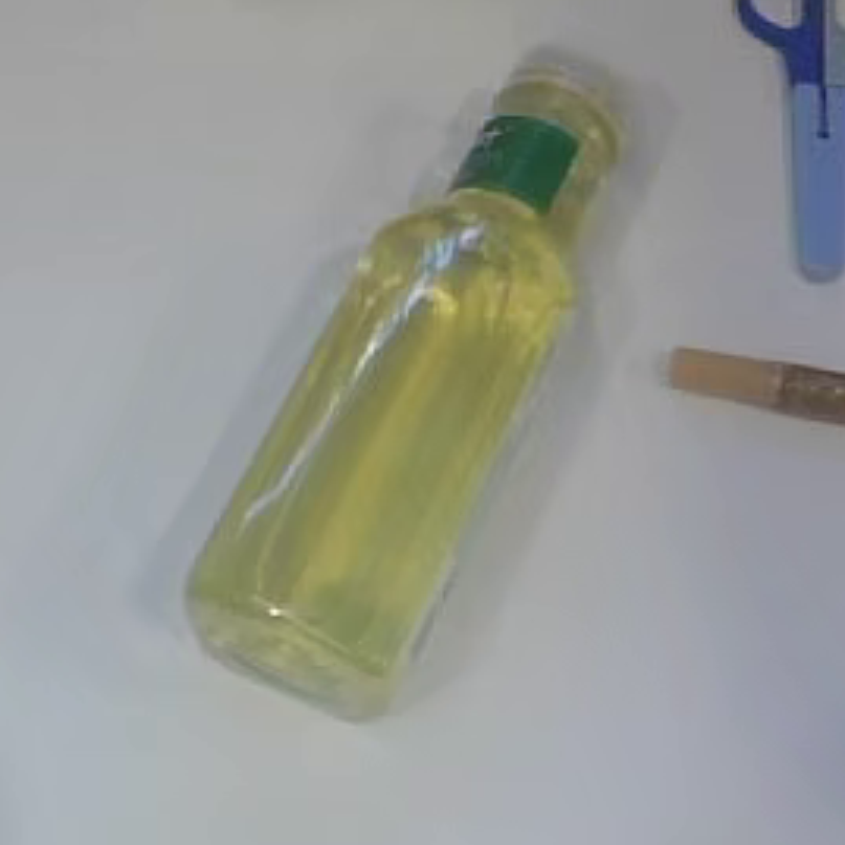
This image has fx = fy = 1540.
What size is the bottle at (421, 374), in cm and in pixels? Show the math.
Physical span ~ 19.4 cm
Edge pixels: (269, 680), (570, 79)
Span in the image = sqrt((570 - 269)**2 + (680 - 79)**2) = 672 px
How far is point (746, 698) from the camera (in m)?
0.437
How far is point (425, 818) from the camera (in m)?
0.425
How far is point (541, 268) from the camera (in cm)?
42.4
